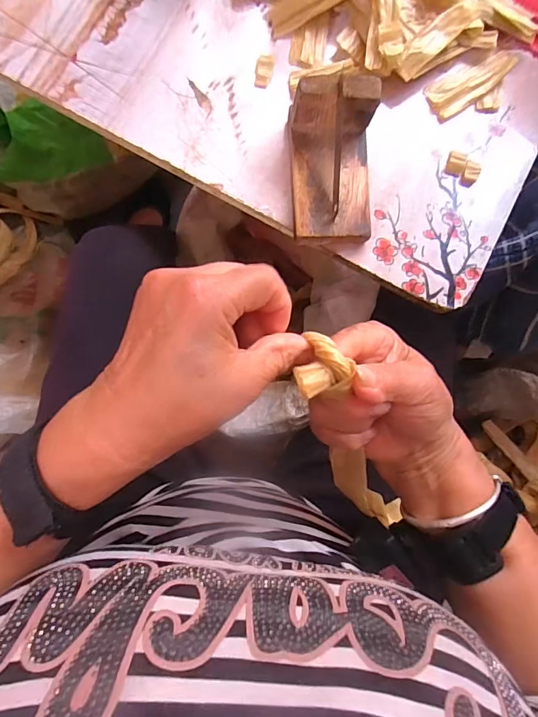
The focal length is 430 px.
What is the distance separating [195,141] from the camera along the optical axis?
0.352 meters

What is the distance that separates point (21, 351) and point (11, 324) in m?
0.045

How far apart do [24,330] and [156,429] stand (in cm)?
48.5

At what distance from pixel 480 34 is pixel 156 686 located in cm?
50.6

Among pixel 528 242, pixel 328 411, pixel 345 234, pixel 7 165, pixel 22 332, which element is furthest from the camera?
pixel 7 165

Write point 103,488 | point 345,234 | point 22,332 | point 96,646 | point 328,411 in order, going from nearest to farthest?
point 96,646 → point 103,488 → point 328,411 → point 345,234 → point 22,332

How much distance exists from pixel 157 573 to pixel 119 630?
30 millimetres

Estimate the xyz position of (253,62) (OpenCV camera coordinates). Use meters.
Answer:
(-0.013, -0.251, 0.362)

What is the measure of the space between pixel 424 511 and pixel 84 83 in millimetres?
418

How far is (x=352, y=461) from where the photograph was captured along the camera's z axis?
29.1 centimetres

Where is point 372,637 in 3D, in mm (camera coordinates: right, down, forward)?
(44, 119, 182)

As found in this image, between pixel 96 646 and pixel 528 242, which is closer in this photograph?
pixel 96 646

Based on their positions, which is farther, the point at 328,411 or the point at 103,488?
the point at 328,411

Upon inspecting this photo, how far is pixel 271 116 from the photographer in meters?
0.357

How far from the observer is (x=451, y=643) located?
19.3cm

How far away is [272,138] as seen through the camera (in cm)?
35.6

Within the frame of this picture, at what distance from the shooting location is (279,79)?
36.0 centimetres

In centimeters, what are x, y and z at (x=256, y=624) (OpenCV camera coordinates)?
(-0.5, 11.2, 17.9)

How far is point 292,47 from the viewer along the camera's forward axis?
0.364 metres

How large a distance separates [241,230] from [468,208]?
0.335m

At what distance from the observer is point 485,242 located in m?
0.368

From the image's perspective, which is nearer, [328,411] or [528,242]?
[328,411]

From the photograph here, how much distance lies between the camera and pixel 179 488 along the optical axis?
36.4 cm
